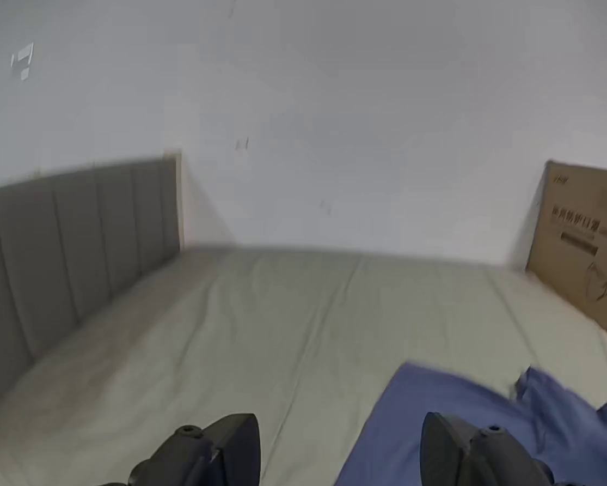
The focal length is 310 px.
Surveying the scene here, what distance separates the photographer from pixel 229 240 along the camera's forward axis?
1246mm

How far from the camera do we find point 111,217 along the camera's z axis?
2.454ft

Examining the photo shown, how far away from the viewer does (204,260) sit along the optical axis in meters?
1.063

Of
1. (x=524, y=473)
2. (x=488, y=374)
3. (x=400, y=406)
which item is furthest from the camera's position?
(x=488, y=374)

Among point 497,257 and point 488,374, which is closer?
point 488,374

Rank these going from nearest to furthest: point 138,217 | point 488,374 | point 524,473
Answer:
1. point 524,473
2. point 488,374
3. point 138,217

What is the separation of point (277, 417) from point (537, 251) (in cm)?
126.1

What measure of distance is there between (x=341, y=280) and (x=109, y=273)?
2.169 feet

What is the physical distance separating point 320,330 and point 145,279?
1.934ft

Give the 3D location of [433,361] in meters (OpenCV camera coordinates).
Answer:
(0.245, 0.222, 0.522)

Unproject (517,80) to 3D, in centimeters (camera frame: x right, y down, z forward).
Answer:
(82.7, -70.1, 95.2)

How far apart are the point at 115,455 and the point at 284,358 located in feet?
1.087

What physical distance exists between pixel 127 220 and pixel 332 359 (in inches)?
27.55

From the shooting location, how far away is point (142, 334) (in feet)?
1.943

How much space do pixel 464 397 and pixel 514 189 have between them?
3.355ft

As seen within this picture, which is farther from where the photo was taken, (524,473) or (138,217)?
(138,217)

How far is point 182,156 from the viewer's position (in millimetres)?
1172

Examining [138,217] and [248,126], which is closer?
[138,217]

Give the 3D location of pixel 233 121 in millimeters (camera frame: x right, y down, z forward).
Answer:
(-269, -466, 1122)

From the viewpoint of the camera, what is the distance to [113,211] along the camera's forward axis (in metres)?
0.756

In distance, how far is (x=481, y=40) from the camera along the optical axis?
0.929 m

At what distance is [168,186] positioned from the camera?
1067 millimetres

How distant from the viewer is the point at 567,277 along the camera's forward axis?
856 millimetres
